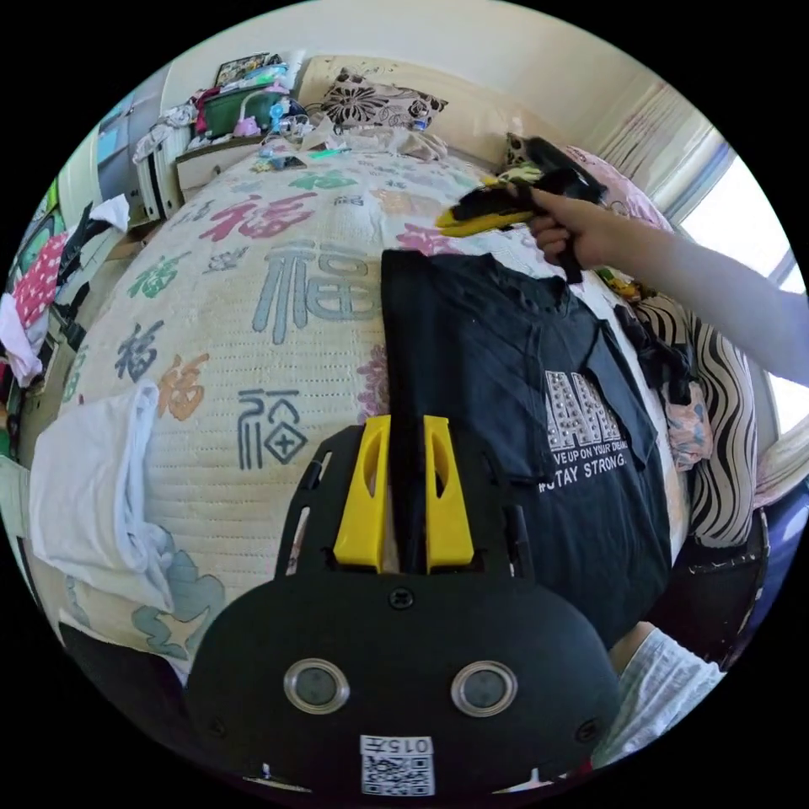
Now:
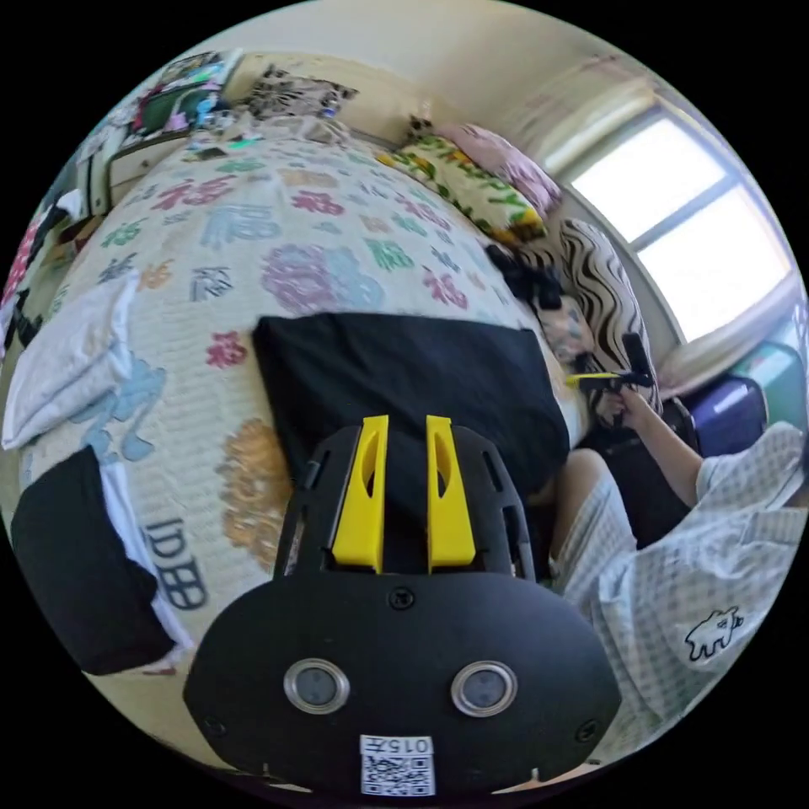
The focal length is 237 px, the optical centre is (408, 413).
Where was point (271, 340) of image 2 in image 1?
hidden
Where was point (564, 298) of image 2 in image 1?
[692, 388]
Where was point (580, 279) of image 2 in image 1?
[706, 360]
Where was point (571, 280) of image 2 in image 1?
[696, 359]
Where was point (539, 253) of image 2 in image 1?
[661, 313]
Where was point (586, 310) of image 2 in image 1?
[710, 403]
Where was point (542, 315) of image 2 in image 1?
[670, 411]
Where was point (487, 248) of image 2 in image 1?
[616, 310]
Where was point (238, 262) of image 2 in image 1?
[315, 378]
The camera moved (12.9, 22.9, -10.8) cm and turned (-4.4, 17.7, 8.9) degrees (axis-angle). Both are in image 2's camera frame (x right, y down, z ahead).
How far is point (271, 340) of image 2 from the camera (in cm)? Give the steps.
Match in image 1: hidden, so can't triangulate
Estimated depth: about 27.2 cm
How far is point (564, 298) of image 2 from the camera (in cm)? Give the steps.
Match in image 1: (692, 388)
Lens distortion: too large to triangulate
Estimated depth: about 87.7 cm
